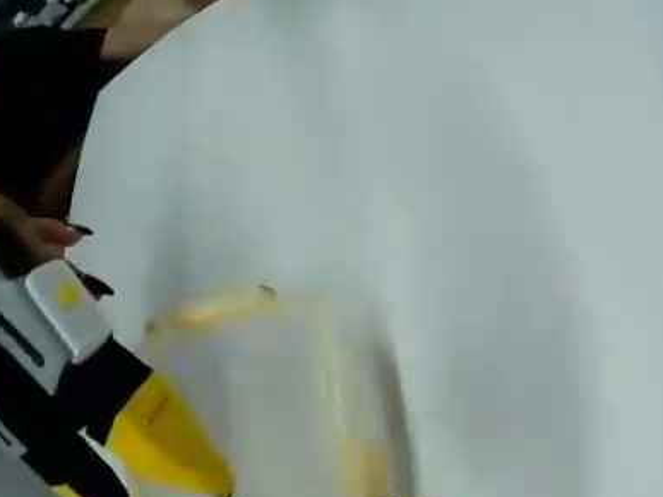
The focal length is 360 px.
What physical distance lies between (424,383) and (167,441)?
0.121 m

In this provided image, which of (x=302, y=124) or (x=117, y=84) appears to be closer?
(x=302, y=124)

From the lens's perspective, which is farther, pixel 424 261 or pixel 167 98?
pixel 167 98

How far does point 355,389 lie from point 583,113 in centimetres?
21.9

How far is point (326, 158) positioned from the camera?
0.738 feet

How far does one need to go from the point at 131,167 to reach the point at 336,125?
21.6 centimetres

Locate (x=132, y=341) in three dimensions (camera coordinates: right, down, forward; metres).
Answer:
(-0.153, 0.066, 0.241)

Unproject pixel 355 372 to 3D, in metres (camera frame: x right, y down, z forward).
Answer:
(0.013, 0.063, 0.175)

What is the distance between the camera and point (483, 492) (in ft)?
0.432

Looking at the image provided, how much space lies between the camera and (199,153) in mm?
275

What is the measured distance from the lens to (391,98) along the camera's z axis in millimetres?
225

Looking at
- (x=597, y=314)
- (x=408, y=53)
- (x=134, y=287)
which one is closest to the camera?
(x=597, y=314)

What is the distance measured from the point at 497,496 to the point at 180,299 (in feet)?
0.753

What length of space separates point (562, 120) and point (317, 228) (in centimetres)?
16.8

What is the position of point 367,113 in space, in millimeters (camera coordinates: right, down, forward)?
(24, -90, 227)

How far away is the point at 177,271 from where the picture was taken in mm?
243

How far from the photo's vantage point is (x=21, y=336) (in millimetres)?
75

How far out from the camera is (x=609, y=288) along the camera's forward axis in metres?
0.143

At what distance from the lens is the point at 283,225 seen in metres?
0.220

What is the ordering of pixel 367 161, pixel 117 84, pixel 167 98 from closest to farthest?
pixel 367 161 < pixel 167 98 < pixel 117 84

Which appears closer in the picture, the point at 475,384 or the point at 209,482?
the point at 209,482

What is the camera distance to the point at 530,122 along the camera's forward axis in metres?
0.186

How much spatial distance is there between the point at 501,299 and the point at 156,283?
0.757 feet
